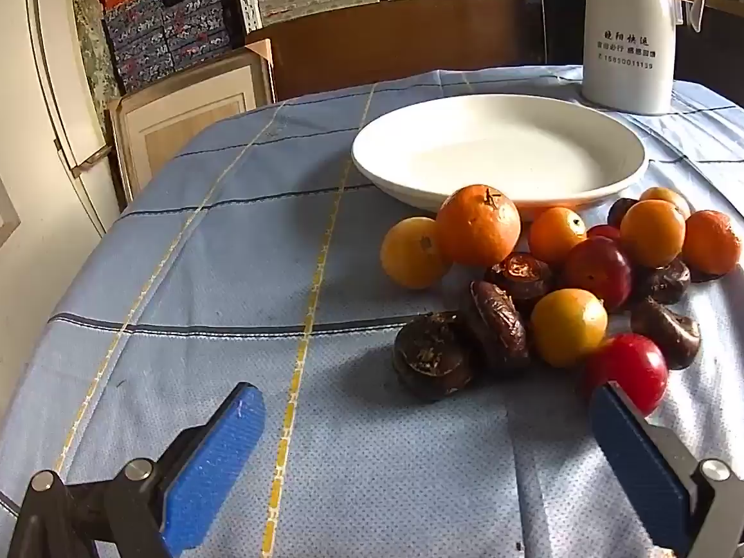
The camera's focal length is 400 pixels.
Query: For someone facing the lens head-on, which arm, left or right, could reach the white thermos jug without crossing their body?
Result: left
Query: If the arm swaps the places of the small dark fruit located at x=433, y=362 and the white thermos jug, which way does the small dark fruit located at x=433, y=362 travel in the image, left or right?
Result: right
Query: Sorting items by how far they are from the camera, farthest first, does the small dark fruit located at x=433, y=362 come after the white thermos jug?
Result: yes
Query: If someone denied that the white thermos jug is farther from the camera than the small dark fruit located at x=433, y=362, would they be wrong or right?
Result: wrong
